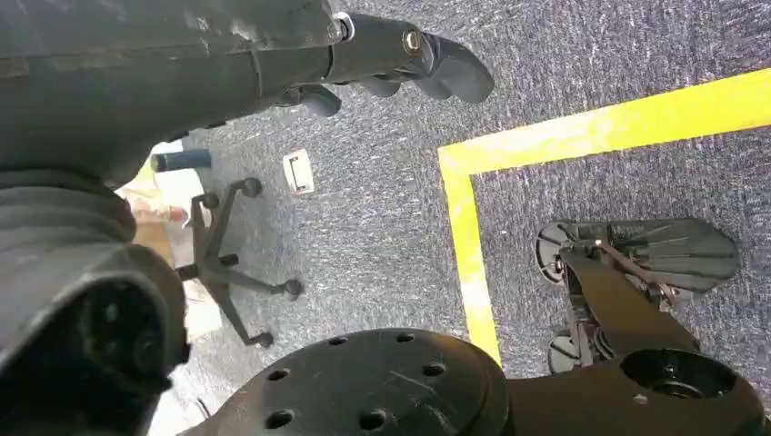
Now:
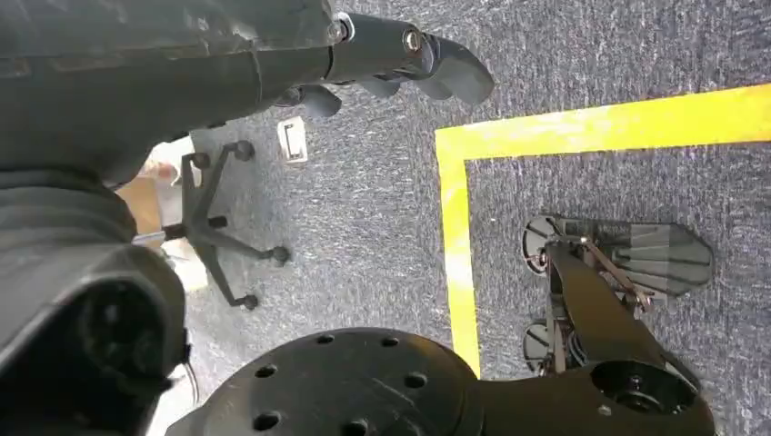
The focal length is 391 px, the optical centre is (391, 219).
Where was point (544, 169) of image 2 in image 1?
[550, 176]
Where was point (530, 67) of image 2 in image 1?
[526, 78]
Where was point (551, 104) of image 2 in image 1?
[550, 112]
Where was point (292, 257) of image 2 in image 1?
[305, 289]
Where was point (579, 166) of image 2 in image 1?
[585, 169]
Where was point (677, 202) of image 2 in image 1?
[690, 195]
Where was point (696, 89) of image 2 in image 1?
[694, 81]
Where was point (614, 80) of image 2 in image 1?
[610, 81]
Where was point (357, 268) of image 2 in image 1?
[371, 295]
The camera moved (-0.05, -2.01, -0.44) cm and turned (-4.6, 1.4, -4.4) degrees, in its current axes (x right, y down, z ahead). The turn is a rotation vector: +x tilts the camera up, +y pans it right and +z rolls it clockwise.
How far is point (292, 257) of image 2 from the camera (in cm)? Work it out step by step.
In image 1: (305, 289)
Lens distortion: small
Corrected for the turn = (305, 289) rotated by (4.6, -1.4, 4.4) degrees = (292, 250)
Shift in y = 250 − 257 = -7 px, too small to triangulate
Depth by eye ≈ 123.7 cm
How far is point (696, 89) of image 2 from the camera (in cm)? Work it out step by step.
In image 1: (694, 81)
Lens distortion: small
Corrected for the turn = (694, 81) rotated by (4.6, -1.4, 4.4) degrees = (699, 72)
Shift in y = 72 − 89 = -17 px
Pixels from centre = 72 − 219 = -147 px
Depth = (focal length × move down − pixels from centre × move ahead) / shift = (391 × (-2.01) − (-147) × (-0.44)) / (-17) = (-785.91 − 64.68) / (-17) = -850.59 / (-17) = 50.0 cm
